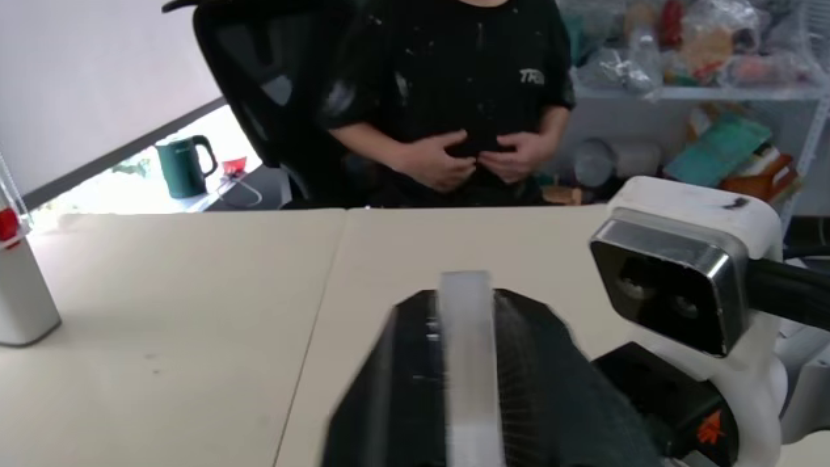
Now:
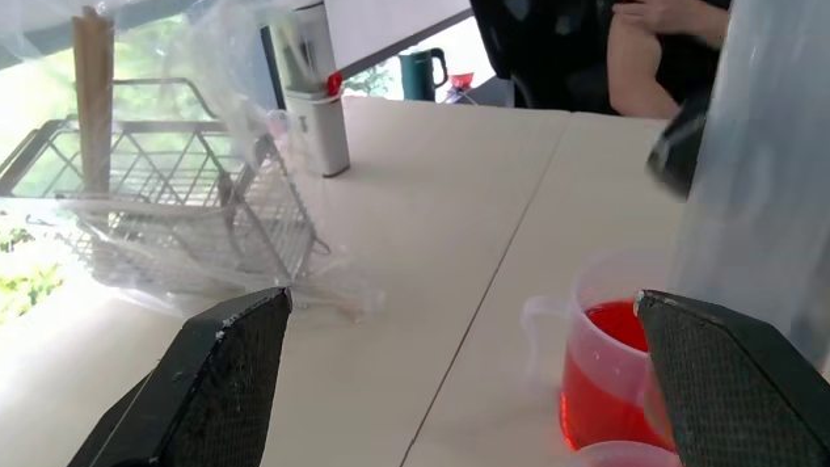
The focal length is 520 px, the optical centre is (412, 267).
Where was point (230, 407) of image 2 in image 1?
on the gripper
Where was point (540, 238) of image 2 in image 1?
[327, 393]
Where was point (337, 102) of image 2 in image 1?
[19, 245]
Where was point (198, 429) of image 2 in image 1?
on the gripper
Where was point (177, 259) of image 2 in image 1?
out of view
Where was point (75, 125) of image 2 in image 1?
out of view
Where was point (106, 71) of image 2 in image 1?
out of view
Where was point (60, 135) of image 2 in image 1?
out of view
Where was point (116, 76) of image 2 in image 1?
out of view
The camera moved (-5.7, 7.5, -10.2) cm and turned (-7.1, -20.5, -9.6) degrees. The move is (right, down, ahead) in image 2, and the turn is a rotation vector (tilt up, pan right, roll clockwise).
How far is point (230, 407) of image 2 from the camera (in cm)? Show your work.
Match in image 1: it moves with the camera, so can't triangulate
Depth by eye ≈ 7.1 cm
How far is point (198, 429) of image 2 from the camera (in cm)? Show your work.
Match in image 1: it moves with the camera, so can't triangulate
Depth by eye ≈ 6.3 cm
